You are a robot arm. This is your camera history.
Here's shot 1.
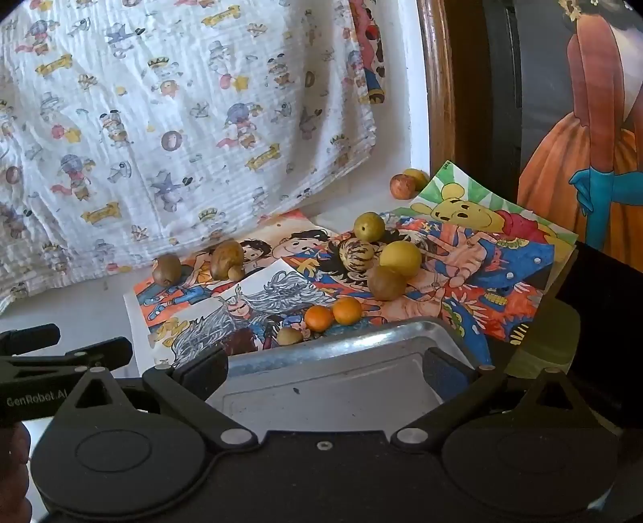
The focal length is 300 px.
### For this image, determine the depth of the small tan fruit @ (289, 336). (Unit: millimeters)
346 mm from the camera.

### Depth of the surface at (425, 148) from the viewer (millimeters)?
Roughly 707 mm from the viewpoint.

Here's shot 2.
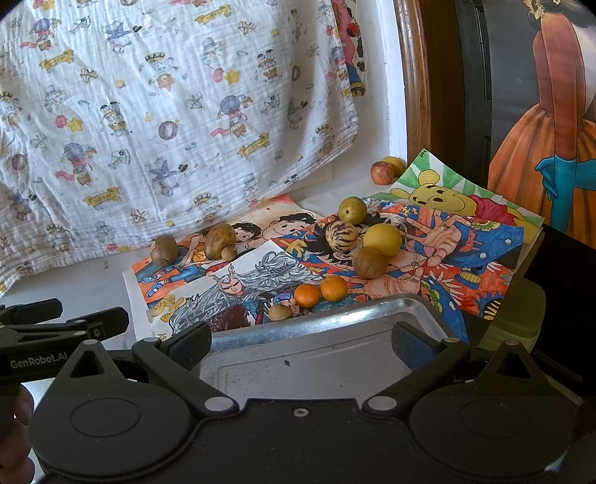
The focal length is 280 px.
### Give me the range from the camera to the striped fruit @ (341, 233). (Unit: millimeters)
About 435 mm.

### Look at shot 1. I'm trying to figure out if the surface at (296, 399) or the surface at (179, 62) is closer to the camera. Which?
The surface at (296, 399) is closer.

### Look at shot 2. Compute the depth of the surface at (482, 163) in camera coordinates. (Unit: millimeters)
Approximately 714 mm.

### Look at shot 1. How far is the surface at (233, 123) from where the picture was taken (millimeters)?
That's 454 mm.

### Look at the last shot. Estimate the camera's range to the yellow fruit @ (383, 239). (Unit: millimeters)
The yellow fruit @ (383, 239) sits about 410 mm away.

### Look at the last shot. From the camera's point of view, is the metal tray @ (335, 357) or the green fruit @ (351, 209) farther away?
My answer is the green fruit.

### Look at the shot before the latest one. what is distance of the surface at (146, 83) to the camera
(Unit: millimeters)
343 mm, roughly.

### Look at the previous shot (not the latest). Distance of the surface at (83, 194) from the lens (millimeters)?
That's 363 mm.

